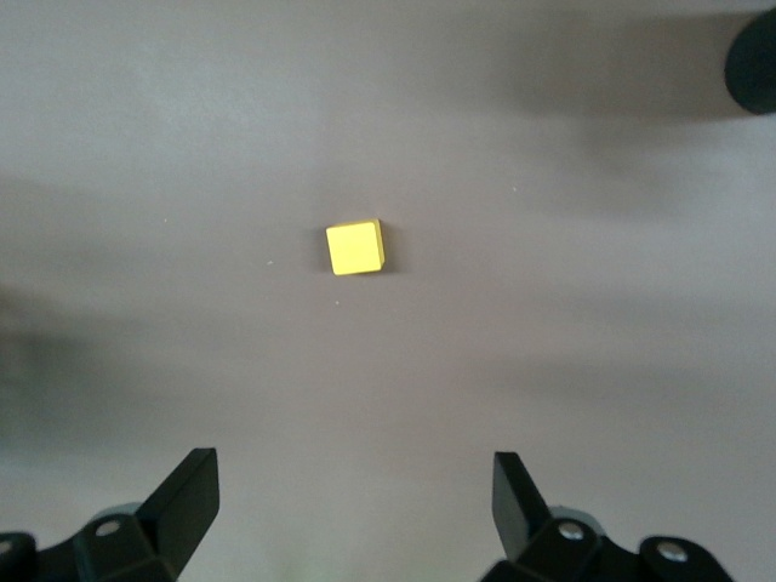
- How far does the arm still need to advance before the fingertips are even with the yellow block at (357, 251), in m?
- 0.328 metres.
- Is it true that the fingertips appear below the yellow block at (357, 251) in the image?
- Yes.
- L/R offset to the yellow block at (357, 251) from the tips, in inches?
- Left 0.8 inches.
